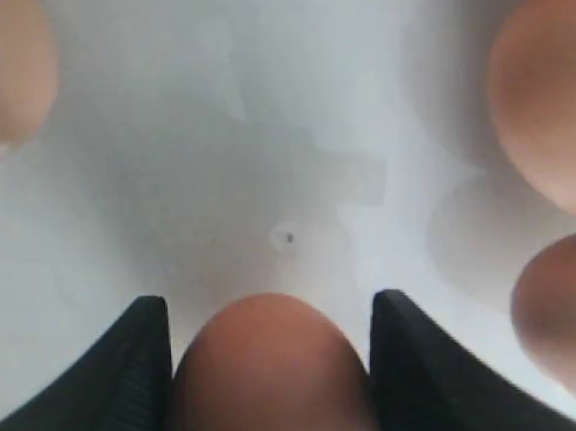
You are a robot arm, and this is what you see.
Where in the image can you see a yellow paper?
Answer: There isn't a yellow paper in this view.
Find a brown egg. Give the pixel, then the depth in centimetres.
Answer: [272, 386], 10 centimeters
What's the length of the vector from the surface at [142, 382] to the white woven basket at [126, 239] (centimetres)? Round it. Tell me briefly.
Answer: I can't see the white woven basket here.
